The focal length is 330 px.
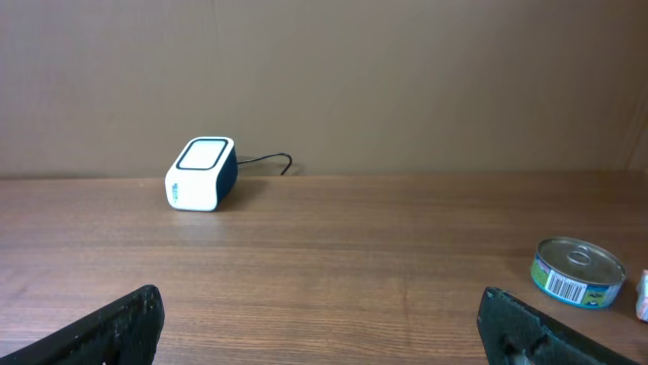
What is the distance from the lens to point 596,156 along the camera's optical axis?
60.6 cm

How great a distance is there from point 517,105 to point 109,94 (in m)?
0.76

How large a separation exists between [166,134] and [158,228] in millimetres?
233

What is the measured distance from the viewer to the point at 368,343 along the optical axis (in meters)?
0.30

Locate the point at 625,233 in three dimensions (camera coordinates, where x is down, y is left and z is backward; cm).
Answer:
(7.0, -40.8, -43.6)

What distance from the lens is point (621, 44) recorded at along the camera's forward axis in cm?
53.0

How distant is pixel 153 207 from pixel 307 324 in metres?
0.37

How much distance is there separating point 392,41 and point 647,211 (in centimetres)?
46.5

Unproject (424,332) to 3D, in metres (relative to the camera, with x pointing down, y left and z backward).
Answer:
(0.142, -0.098, -0.309)

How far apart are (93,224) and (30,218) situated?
13.0 centimetres

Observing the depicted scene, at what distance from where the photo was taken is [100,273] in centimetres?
40.6

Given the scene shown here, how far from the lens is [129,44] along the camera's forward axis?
581 mm

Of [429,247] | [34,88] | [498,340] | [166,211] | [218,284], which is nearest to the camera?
[498,340]

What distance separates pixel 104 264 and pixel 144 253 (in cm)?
4.7

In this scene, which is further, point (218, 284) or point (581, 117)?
point (581, 117)

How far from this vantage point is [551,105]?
22.69 inches

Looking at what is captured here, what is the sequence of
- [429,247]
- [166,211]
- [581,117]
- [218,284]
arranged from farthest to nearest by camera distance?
[581,117]
[166,211]
[429,247]
[218,284]

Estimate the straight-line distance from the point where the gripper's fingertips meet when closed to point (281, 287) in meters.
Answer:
0.29

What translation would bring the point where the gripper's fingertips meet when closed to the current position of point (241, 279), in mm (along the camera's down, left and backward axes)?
(80, 93, -290)

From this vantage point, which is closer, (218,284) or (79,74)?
(218,284)

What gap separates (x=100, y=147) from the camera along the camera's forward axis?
67.0 cm

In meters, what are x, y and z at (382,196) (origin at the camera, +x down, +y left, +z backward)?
(0.025, -0.104, -0.558)

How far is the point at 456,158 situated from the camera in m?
0.63

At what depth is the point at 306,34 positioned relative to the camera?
0.56 meters

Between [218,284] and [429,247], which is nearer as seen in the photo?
[218,284]

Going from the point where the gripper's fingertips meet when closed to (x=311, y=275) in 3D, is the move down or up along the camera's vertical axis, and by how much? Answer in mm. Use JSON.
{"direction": "down", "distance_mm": 76}

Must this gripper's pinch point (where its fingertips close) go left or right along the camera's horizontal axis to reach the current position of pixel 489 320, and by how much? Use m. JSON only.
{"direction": "right", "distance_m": 0.046}
